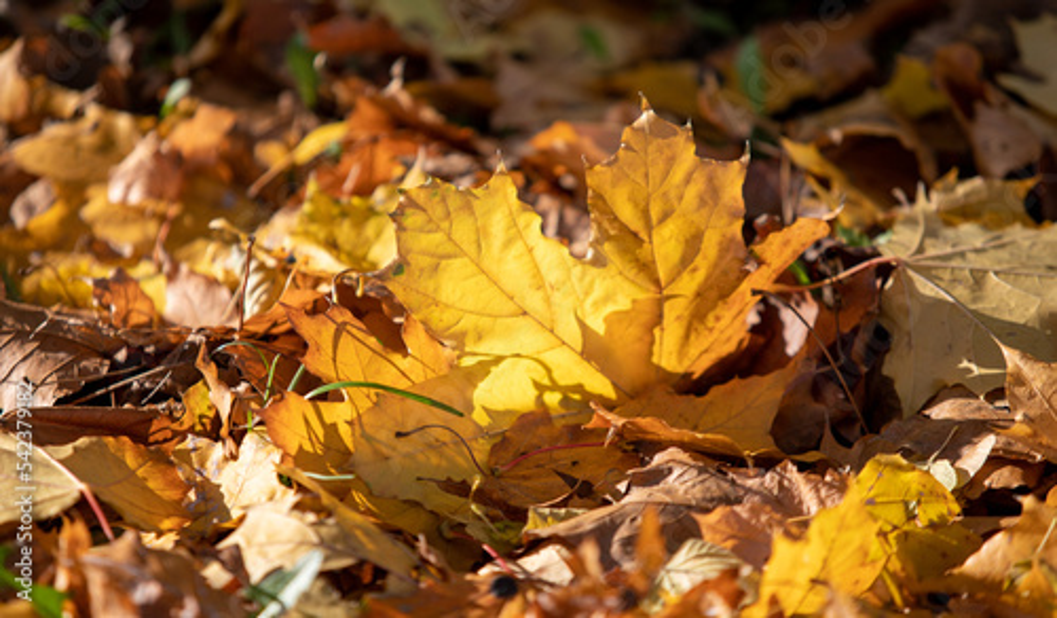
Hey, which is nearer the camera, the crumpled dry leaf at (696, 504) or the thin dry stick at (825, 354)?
crumpled dry leaf
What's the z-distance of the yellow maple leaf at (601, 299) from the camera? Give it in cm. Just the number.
36.9
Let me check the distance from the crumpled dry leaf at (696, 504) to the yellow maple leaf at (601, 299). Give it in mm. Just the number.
67
